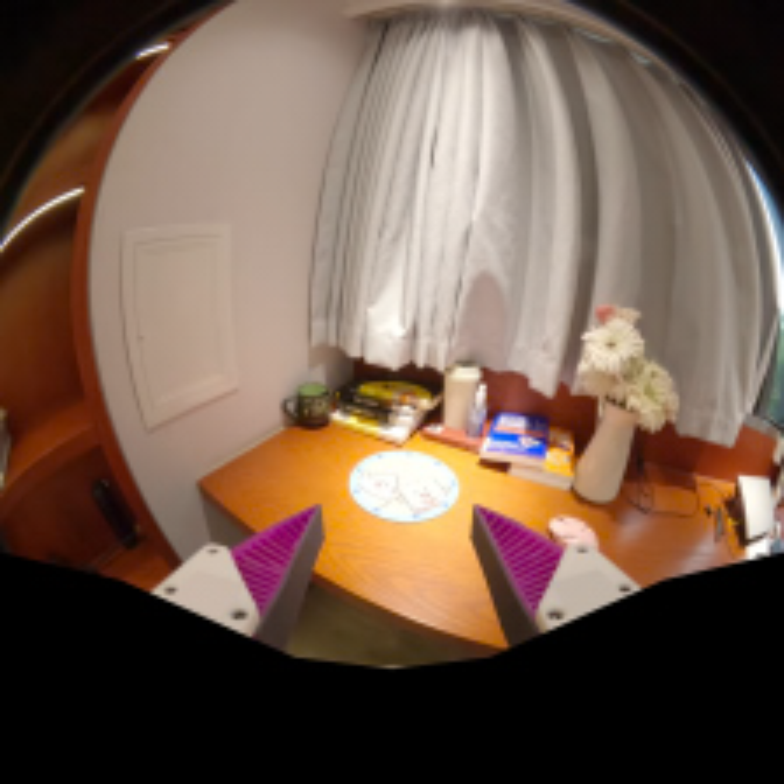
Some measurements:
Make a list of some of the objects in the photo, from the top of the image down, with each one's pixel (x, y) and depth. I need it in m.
- white flower: [614, 344], 0.419 m
- white bottle: [460, 383], 0.696 m
- white flower: [596, 383], 0.467 m
- yellow book: [400, 393], 0.777 m
- dark green mug: [313, 404], 0.737 m
- stack of books: [390, 411], 0.761 m
- yellow book: [355, 421], 0.780 m
- white bottle: [474, 428], 0.701 m
- blue book: [516, 439], 0.657 m
- stack of books: [533, 449], 0.607 m
- white flower vase: [600, 474], 0.502 m
- round white placemat: [386, 484], 0.587 m
- pink computer mouse: [565, 530], 0.421 m

